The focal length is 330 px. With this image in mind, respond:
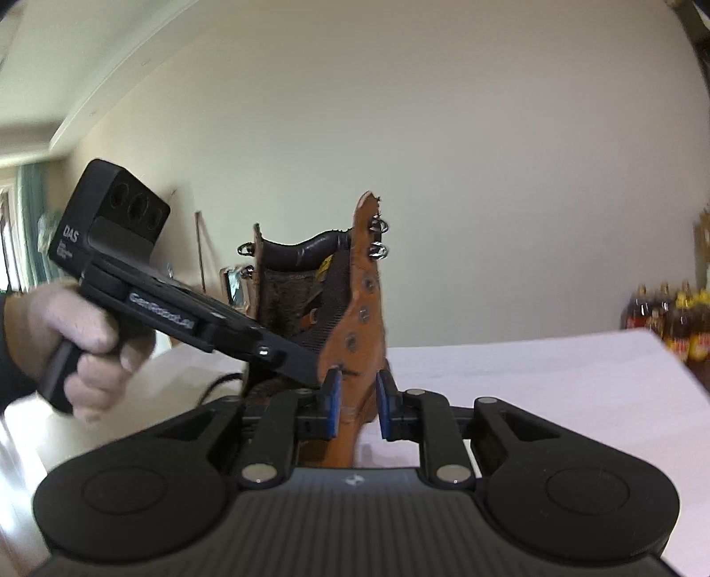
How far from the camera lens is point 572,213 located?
4.191ft

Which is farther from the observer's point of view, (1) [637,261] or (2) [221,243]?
(2) [221,243]

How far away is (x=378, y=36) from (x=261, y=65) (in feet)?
2.45

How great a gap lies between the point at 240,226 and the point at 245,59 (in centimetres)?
112.2

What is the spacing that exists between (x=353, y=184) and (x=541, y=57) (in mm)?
1210

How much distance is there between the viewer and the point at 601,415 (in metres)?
0.19

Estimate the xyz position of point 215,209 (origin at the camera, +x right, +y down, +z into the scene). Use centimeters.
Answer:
(-93.4, -62.2, 200.1)

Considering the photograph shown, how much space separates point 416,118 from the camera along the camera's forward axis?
1.42 metres

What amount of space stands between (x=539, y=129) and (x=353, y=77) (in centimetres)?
97.6

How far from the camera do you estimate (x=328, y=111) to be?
1.56 metres

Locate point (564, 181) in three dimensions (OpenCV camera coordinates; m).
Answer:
(0.977, -0.569, 1.249)

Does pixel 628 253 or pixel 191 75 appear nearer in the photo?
pixel 628 253

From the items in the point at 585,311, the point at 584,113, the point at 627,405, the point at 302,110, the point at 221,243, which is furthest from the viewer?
the point at 221,243

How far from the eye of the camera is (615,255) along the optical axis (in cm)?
123.9

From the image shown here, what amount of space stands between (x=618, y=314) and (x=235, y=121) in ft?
8.09

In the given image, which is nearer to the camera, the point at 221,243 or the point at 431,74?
the point at 431,74

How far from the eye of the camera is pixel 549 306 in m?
1.45

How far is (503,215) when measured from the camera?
1416 millimetres

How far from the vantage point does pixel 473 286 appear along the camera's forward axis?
157.6 centimetres

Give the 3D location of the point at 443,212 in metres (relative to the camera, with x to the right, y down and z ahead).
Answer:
(0.422, -0.440, 1.524)

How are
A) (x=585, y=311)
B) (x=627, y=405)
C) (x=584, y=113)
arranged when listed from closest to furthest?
(x=627, y=405) < (x=584, y=113) < (x=585, y=311)

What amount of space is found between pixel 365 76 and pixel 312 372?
5.730 feet

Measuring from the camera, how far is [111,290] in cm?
11.7
